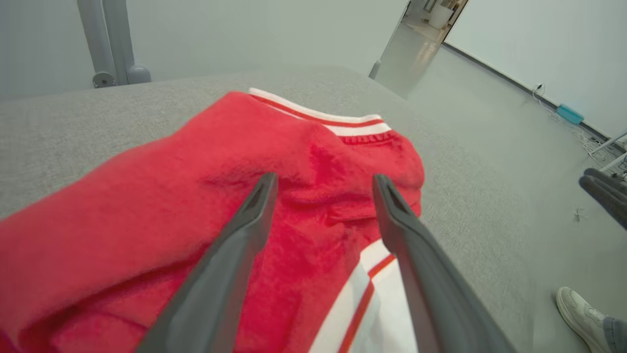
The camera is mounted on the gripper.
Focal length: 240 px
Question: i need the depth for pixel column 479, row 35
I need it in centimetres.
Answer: 269.6 cm

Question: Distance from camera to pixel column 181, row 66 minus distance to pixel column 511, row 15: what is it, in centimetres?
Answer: -189.9 cm

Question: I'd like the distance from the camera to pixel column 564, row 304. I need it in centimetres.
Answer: 68.8 cm

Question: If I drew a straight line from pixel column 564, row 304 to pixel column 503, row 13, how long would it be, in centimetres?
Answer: 308.6 cm

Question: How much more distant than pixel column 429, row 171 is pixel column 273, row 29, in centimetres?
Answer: 34.5 cm

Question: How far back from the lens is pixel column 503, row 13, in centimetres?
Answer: 250.1 cm

